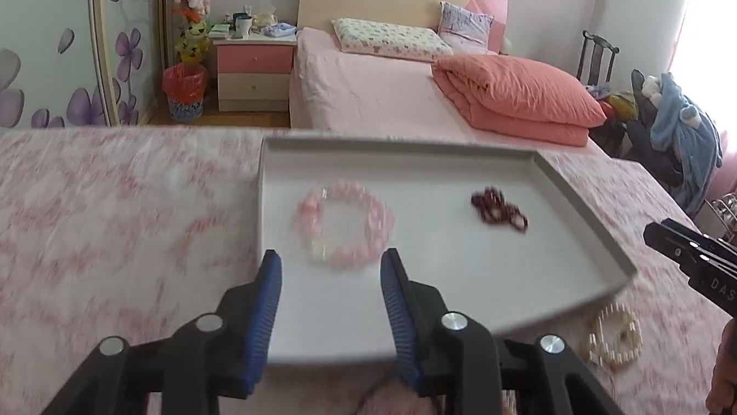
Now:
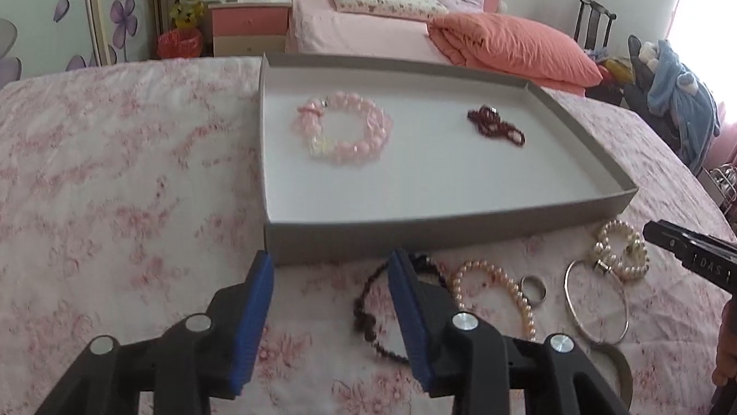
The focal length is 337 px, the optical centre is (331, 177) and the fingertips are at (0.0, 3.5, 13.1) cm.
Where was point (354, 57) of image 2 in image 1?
[355, 139]
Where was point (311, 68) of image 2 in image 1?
[312, 151]
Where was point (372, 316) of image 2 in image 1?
out of view
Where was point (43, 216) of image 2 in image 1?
[46, 305]
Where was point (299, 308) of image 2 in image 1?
out of view
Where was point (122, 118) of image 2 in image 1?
[120, 199]
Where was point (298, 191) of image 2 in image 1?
[297, 302]
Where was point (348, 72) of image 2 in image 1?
[349, 155]
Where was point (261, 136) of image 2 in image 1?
[260, 236]
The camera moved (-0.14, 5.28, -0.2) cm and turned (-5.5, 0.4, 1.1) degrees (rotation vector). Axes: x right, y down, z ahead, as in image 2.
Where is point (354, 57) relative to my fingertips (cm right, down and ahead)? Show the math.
Same point in image 1: (355, 139)
Lens distortion: too large to triangulate
Depth ≈ 32.1 cm
Right of the camera ≈ 2.3 cm
Down from the camera ≈ -12.0 cm
Offset = (right, down, depth) - fingertips = (2.3, -12.0, 32.1) - (0.0, 3.5, 13.1) = (2.3, -15.5, 19.0) cm
Would the fingertips close on that exact spot? no
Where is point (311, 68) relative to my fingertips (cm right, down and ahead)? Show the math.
Same point in image 1: (312, 151)
Lens distortion: too large to triangulate
Depth ≈ 31.8 cm
Right of the camera ≈ -2.0 cm
Down from the camera ≈ -10.7 cm
Offset = (right, down, depth) - fingertips = (-2.0, -10.7, 31.8) - (0.0, 3.5, 13.1) = (-2.0, -14.2, 18.7) cm
Would the fingertips close on that exact spot? no
